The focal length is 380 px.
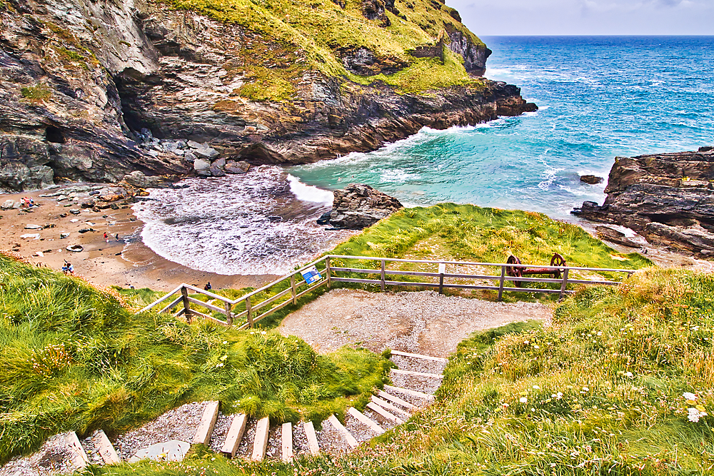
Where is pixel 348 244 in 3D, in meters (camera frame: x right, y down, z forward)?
(-0.41, 0.29, 17.50)

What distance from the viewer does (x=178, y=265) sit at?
2352cm

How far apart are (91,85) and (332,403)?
43804 mm

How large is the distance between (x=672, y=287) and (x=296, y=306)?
991cm

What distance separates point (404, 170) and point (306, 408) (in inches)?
1524

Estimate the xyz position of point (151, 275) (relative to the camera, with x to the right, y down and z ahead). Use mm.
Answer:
(-11879, 2149, 22250)

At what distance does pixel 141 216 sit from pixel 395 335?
2750 centimetres

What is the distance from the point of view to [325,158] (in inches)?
1854

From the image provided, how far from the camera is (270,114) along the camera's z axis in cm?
4481

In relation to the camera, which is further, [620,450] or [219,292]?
[219,292]

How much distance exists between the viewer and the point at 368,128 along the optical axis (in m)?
52.6

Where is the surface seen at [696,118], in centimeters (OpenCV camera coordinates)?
(5353, -1880, 6062)

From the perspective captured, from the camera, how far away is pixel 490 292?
43.2 feet

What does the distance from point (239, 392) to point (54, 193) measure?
3778cm

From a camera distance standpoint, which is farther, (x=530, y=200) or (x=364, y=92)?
(x=364, y=92)

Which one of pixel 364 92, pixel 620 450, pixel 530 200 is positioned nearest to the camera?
pixel 620 450

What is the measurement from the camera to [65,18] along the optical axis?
124 feet

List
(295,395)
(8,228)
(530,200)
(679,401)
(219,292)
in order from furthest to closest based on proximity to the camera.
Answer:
1. (530,200)
2. (8,228)
3. (219,292)
4. (295,395)
5. (679,401)

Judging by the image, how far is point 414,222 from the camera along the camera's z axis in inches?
815

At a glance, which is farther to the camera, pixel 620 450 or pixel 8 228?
pixel 8 228

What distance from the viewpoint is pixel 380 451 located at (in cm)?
472

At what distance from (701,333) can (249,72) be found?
167 feet

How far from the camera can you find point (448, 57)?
72.6m
